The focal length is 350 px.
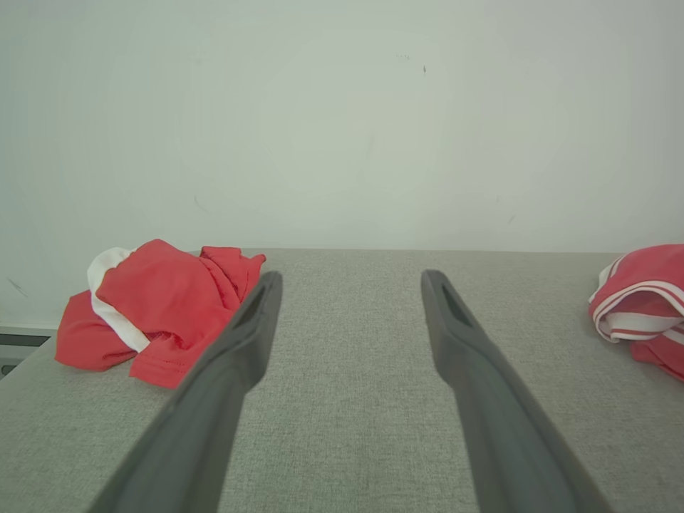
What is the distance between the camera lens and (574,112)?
0.583 m

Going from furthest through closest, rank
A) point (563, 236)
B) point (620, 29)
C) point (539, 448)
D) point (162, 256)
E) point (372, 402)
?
point (563, 236) > point (620, 29) > point (162, 256) > point (372, 402) > point (539, 448)

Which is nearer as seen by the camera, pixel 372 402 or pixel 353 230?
pixel 372 402

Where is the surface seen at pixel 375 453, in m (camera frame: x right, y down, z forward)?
(0.022, 0.130, 0.221)

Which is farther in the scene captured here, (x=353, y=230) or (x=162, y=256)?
(x=353, y=230)

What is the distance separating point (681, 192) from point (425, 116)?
1.665 feet

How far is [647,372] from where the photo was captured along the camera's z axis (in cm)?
26.6

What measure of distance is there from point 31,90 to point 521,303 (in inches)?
34.59

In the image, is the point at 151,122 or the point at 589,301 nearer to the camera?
the point at 589,301

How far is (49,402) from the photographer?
27.3cm

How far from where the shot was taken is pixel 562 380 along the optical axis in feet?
0.867

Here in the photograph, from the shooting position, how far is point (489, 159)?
0.623 metres

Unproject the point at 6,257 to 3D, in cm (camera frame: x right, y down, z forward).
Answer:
(-76.4, 0.2, 76.8)

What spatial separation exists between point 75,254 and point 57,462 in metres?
0.672

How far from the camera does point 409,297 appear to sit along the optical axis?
377 millimetres

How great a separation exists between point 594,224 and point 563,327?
0.452 m

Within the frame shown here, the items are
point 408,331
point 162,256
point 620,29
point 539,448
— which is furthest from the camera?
point 620,29

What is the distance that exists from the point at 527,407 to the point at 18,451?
1.104 ft

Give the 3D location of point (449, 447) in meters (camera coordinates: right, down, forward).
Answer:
(0.071, 0.127, 0.221)

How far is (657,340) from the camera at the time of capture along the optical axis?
26.6 cm

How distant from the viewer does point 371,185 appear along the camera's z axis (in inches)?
25.75

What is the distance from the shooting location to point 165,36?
22.89 inches

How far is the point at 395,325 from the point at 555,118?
20.00 inches
